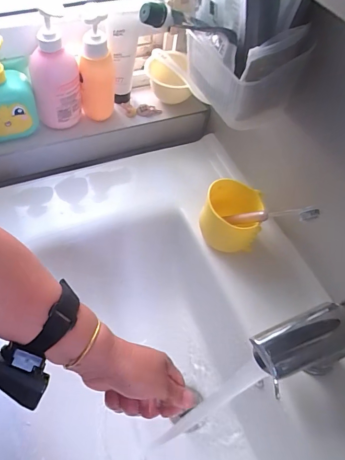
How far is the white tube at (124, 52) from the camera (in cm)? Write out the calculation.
Endpoints: (121, 12), (125, 103)
True size ≈ 16.1 cm
Size in pixels = √((125 − 121)² + (103 − 12)²) = 91 px
Focal length ≈ 360 px
Distance = focal length × true size ÷ size in pixels = 360 × 16.1 ÷ 91 = 63.7 cm
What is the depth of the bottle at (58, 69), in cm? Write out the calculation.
Endpoints: (40, 8), (64, 129)
True size ≈ 20.2 cm
Size in pixels = √((64 − 40)² + (129 − 8)²) = 123 px
Distance = focal length × true size ÷ size in pixels = 360 × 20.2 ÷ 123 = 59.1 cm
